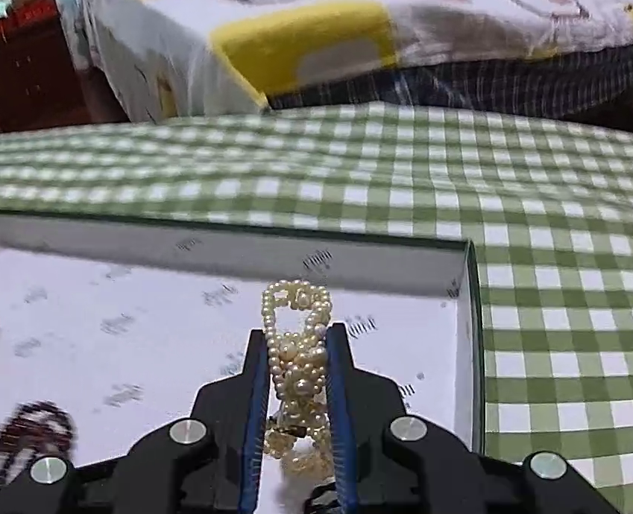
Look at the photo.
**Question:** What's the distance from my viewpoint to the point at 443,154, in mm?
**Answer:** Somewhere near 371mm.

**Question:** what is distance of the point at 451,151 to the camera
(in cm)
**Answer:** Its depth is about 37.4cm.

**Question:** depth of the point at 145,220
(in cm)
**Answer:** 24.9cm.

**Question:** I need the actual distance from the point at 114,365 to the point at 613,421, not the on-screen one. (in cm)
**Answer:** The distance is about 24.2cm.

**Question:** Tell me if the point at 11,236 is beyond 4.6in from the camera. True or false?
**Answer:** true

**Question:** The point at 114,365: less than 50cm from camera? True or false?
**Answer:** true

